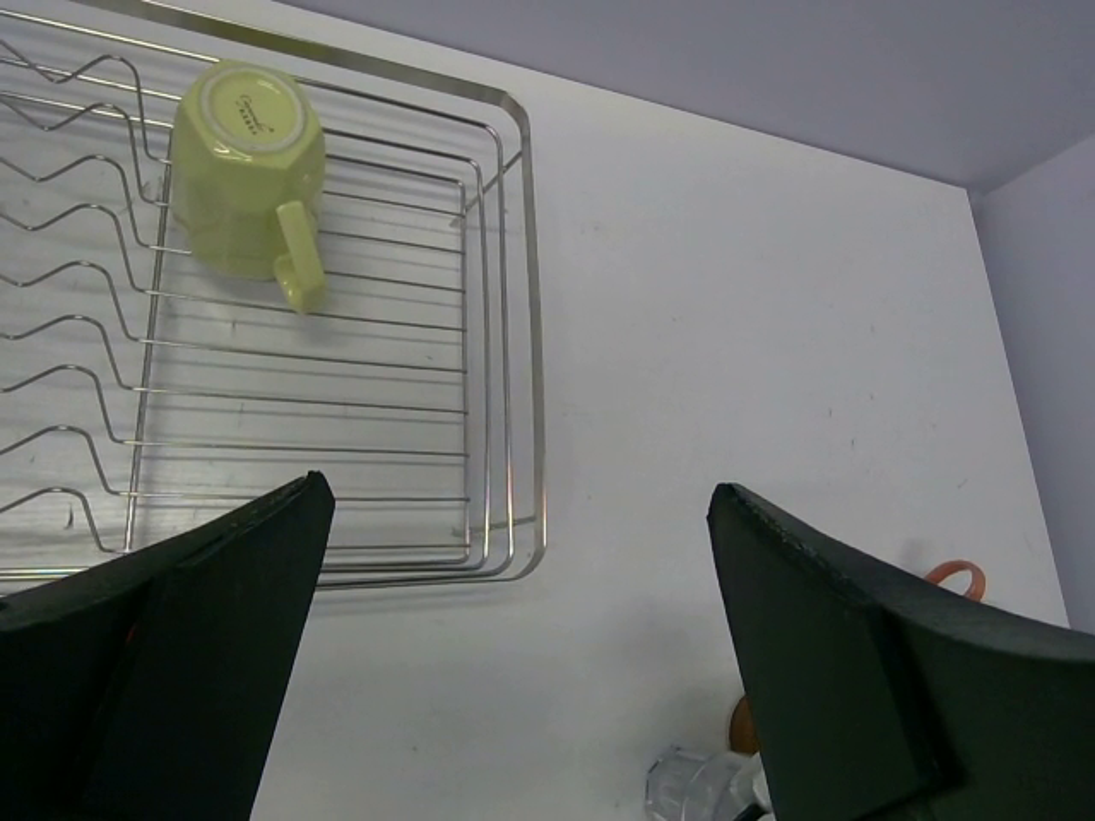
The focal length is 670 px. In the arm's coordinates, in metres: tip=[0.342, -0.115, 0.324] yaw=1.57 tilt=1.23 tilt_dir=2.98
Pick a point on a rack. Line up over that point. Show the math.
Rack: at (168, 392)
Going straight down, the gripper lands at: (335, 581)
Offset right in the image ≈ -0.111 m
Offset up in the image ≈ 0.106 m
Image right, in the arm's axes = (cos(yaw), sin(yaw)) = (cos(1.57), sin(1.57)) = (0.001, 1.000)
Image up, in the arm's axes = (-sin(yaw), cos(yaw)) = (-1.000, 0.001)
Move = offset right × image right + offset up × image up = -0.111 × (0.001, 1.000) + 0.106 × (-1.000, 0.001) = (-0.106, -0.111) m
Goal = tip + move = (0.342, -0.115) + (-0.106, -0.111) = (0.236, -0.226) m
Length of the move = √((-0.106)² + (-0.111)²) = 0.153 m
Lined up already (within 0.02 m)? 0.153 ≥ 0.02, so no
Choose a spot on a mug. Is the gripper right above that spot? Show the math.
Mug: at (248, 154)
Going straight down, the gripper lands at: (335, 581)
Offset right in the image ≈ -0.080 m
Offset up in the image ≈ 0.187 m
Image right, in the arm's axes = (cos(yaw), sin(yaw)) = (cos(1.57), sin(1.57)) = (0.001, 1.000)
Image up, in the arm's axes = (-sin(yaw), cos(yaw)) = (-1.000, 0.001)
Move = offset right × image right + offset up × image up = -0.080 × (0.001, 1.000) + 0.187 × (-1.000, 0.001) = (-0.187, -0.080) m
Goal = tip + move = (0.342, -0.115) + (-0.187, -0.080) = (0.155, -0.195) m
Length of the move = √((-0.187)² + (-0.080)²) = 0.203 m
Lined up (within 0.02 m)? 0.203 ≥ 0.02, so no
